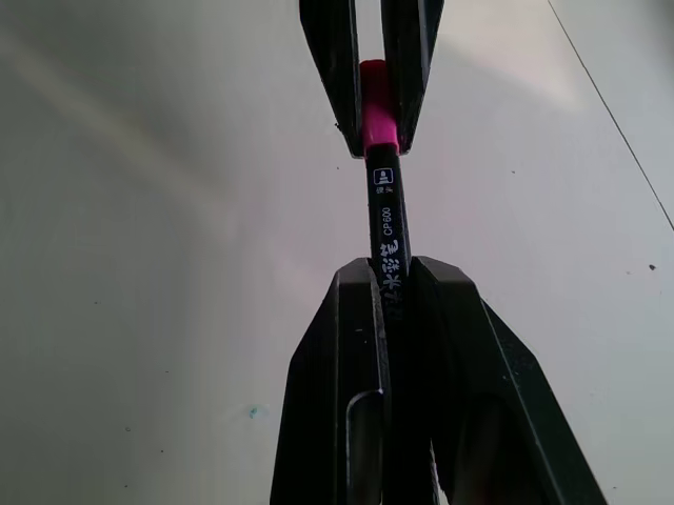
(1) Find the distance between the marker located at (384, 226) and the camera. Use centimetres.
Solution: 9.4 cm, roughly.
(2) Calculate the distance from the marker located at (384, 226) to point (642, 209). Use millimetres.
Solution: Looks like 180 mm.
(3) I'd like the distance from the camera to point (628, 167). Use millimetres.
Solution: Point (628, 167) sits about 216 mm away.
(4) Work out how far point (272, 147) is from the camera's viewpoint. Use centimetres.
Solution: It's 20.0 cm away.
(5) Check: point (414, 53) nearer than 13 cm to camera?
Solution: yes
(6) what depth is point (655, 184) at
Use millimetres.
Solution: Depth: 212 mm.
